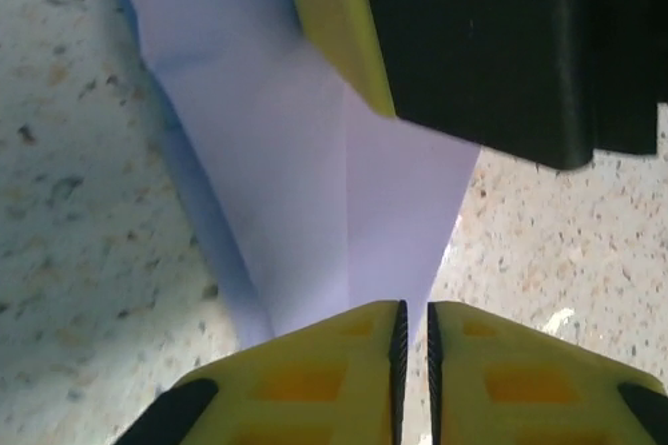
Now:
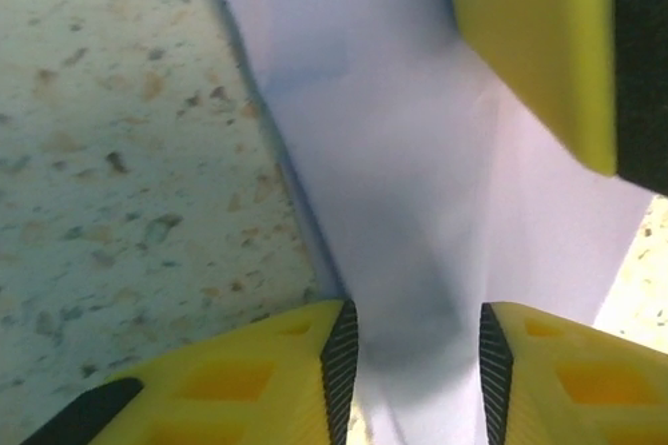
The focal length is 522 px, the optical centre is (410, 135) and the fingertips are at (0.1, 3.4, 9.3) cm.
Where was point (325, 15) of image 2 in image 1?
[201, 20]
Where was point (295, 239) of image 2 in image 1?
[180, 196]
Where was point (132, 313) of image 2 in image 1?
[41, 258]
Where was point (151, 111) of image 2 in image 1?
[56, 94]
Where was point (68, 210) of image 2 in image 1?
out of view
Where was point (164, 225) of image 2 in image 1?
[68, 185]
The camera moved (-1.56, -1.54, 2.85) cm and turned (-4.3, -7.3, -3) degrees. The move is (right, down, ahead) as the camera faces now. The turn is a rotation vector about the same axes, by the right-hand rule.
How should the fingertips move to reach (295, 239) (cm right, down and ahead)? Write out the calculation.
Same point in image 1: (180, 196)
Lens distortion: small
Without the rotation = (180, 196) rotated by (4.3, 7.3, 3) degrees = (255, 145)
Parallax in y = 145 - 239 = -94 px
Pixels from centre = 145 - 135 = 10 px
Depth = (focal length × move down - pixels from centre × move ahead) / parallax = (522 × (-1.54) - 10 × 2.85) / (-94) = (-803.88 - 28.5) / (-94) = -832.38 / (-94) = 8.9 cm
Right of the camera = (x - centre x) × depth / focal length = (295 - 410) × 8.9 / 522 = -2.0 cm
Down from the camera = (y - centre y) × depth / focal length = (239 - 135) × 8.9 / 522 = 1.8 cm
Offset = (right, down, depth) - fingertips = (-2.0, 1.8, 8.9) - (0.1, 3.4, 9.3) = (-2.1, -1.6, -0.4) cm
Would the fingertips close on that exact spot? maybe
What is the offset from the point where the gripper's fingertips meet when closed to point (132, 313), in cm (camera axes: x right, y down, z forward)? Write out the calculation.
Same point in image 1: (41, 258)
Lens distortion: small
Without the rotation = (41, 258) rotated by (4.3, 7.3, 3) degrees = (133, 194)
Parallax in y = 194 - 313 = -119 px
Pixels from centre = 194 - 135 = 59 px
Depth = (focal length × move down - pixels from centre × move ahead) / parallax = (522 × (-1.54) - 59 × 2.85) / (-119) = (-803.88 - 168.15) / (-119) = -972.03 / (-119) = 8.2 cm
Right of the camera = (x - centre x) × depth / focal length = (132 - 410) × 8.2 / 522 = -4.4 cm
Down from the camera = (y - centre y) × depth / focal length = (313 - 135) × 8.2 / 522 = 2.8 cm
Offset = (right, down, depth) - fingertips = (-4.4, 2.8, 8.2) - (0.1, 3.4, 9.3) = (-4.5, -0.6, -1.1) cm
Would the fingertips close on that exact spot? maybe
